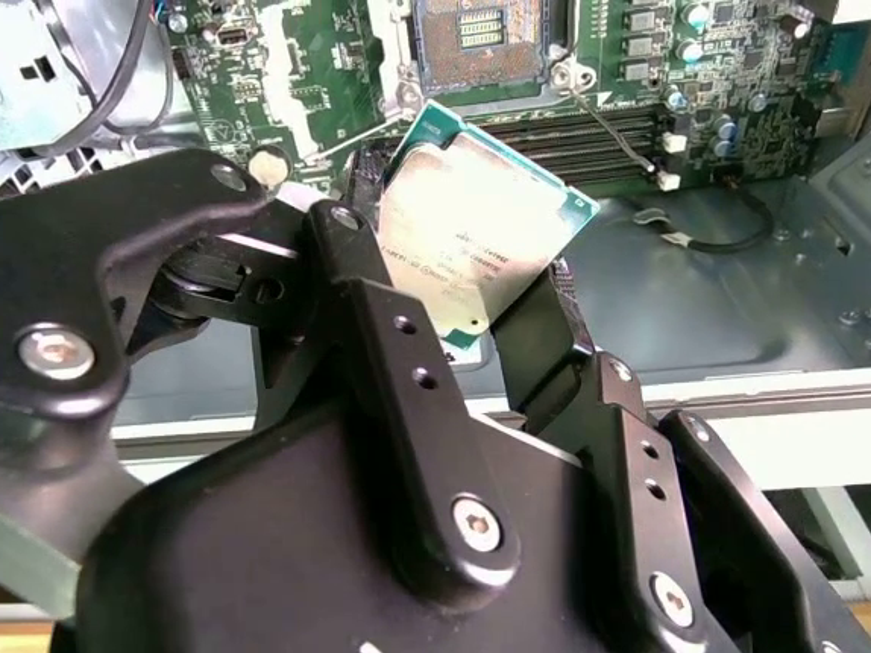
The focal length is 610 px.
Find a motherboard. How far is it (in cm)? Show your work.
Position in the image: (713, 87)
Edges: (190, 97), (832, 97)
Size in the image = 832 - 190 = 642 px
Actual size ≈ 30.0 cm
Depth = focal length * actual size / size in the image = 610 * 30.0 / 642 = 28.5 cm
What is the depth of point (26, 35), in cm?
19.9
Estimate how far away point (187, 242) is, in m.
0.095
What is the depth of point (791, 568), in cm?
9.7
